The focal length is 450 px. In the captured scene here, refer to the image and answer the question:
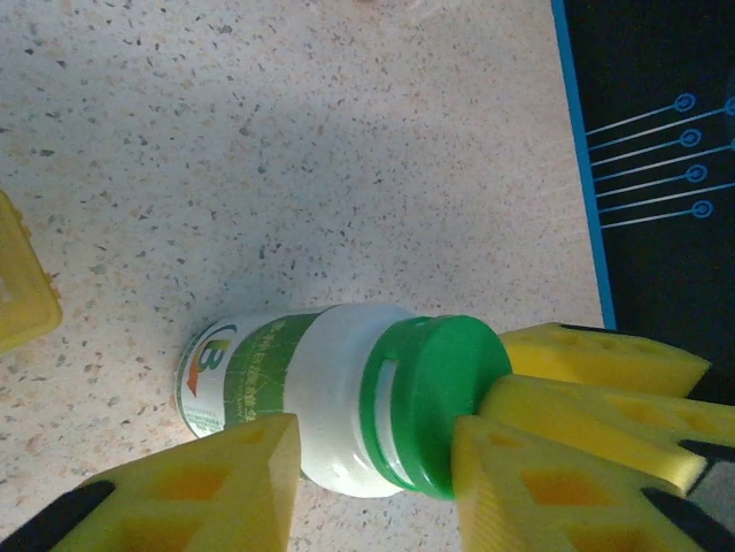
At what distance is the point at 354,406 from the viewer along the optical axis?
0.10m

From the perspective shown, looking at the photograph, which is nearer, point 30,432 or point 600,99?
point 30,432

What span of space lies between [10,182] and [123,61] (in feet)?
0.19

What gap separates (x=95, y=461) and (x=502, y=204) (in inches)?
11.75

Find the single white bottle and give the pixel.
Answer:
[287, 391]

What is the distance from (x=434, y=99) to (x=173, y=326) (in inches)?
8.69

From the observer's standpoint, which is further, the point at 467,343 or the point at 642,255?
the point at 642,255

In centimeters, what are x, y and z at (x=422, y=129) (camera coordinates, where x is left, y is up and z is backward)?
(-3.4, 9.2, -28.1)

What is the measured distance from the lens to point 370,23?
258mm

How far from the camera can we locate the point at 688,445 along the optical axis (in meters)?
0.08

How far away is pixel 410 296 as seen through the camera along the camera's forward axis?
0.834 ft

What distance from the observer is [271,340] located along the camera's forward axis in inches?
4.96

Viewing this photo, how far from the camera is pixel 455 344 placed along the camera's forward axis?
100 mm

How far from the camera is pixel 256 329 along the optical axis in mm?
139

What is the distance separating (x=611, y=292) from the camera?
0.51 metres

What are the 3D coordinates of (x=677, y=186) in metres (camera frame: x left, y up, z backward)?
(-0.321, 0.092, -0.459)

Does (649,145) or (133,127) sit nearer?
(133,127)

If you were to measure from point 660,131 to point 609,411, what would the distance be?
491mm
